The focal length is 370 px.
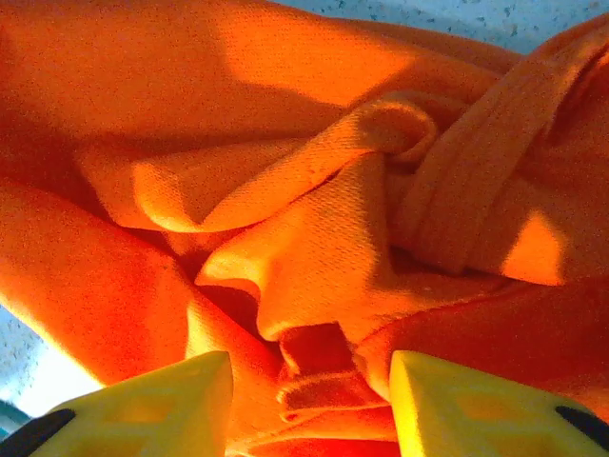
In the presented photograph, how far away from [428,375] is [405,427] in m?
0.02

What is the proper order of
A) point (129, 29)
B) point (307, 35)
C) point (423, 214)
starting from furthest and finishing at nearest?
point (129, 29), point (307, 35), point (423, 214)

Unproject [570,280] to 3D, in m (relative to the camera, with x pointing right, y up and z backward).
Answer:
(0.070, -0.013, -0.098)

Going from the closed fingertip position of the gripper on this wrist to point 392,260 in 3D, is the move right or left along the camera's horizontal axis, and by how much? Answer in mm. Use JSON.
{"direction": "right", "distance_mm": 23}

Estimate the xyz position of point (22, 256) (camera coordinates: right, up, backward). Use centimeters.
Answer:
(-12.3, -1.1, -16.0)

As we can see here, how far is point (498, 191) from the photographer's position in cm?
9.7

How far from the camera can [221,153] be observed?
0.15 metres

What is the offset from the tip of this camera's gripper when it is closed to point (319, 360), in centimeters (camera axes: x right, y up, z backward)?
(0.3, -1.0, -3.6)

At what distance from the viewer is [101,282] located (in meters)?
0.17

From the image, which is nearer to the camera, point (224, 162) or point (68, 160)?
point (224, 162)

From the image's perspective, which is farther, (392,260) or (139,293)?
(139,293)

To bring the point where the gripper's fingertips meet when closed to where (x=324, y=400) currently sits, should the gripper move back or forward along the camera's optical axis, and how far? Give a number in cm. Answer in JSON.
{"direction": "forward", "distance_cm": 3.0}

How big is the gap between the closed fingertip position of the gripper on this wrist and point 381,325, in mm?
34

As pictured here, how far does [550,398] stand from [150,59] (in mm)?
188

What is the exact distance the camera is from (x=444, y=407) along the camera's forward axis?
6.4 centimetres

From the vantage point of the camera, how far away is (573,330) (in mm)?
110

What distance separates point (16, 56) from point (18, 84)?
13 millimetres

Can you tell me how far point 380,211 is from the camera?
0.10 metres

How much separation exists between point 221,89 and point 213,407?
135 millimetres

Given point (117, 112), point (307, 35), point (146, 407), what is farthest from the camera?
point (117, 112)

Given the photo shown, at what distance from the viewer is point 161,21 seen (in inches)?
6.26

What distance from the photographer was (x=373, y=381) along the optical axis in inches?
4.63

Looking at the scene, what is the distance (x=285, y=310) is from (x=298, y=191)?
3.8cm

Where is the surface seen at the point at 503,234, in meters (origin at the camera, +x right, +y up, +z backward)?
(0.052, -0.001, -0.098)

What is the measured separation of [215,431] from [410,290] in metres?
0.06

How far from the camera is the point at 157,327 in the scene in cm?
18.1

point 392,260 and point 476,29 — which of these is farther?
point 476,29
